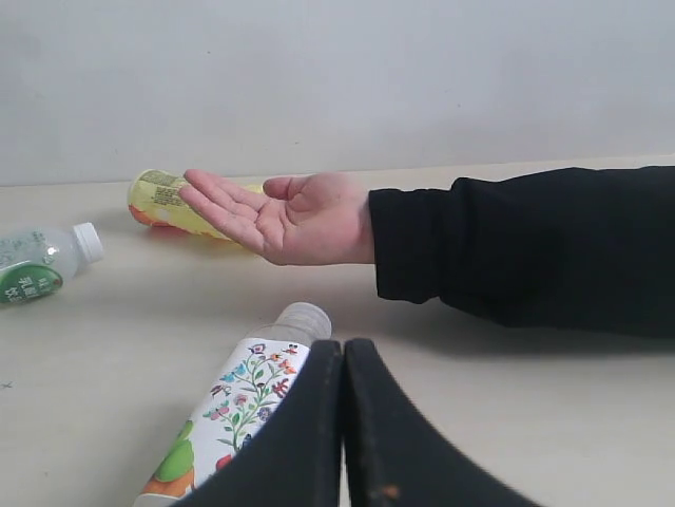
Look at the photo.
Estimate how far from the lens the bottle near (40, 259) is.
18.8 inches
The distance from the gripper fingertips to the printed label near (26, 282) is what?
17.5 inches
Work out how far left or right the palm near (310, 221) is from the claw.
0.7 inches to the left
The bottle near (40, 259) right of the gripper? Yes or no?
no
